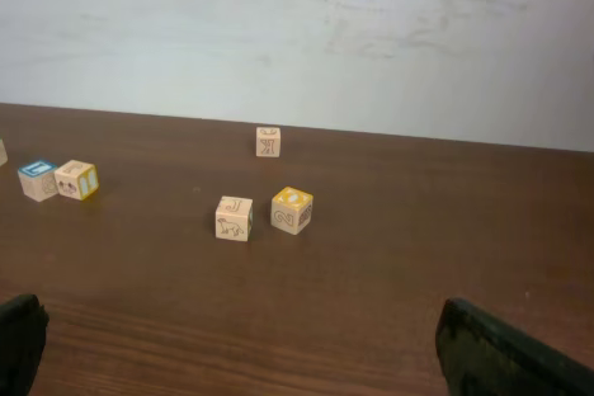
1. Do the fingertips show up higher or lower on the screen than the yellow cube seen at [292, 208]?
Lower.
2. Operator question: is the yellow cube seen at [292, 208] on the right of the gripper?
Yes.
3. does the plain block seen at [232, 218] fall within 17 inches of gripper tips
Yes.
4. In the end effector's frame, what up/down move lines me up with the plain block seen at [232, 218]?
Down: 5.1 inches.
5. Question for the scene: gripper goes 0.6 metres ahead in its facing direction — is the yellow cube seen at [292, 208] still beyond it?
No.
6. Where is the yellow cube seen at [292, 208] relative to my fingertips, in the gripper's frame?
Right: 1.9 inches, down: 5.0 inches, forward: 10.5 inches.
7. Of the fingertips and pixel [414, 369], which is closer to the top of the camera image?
The fingertips.
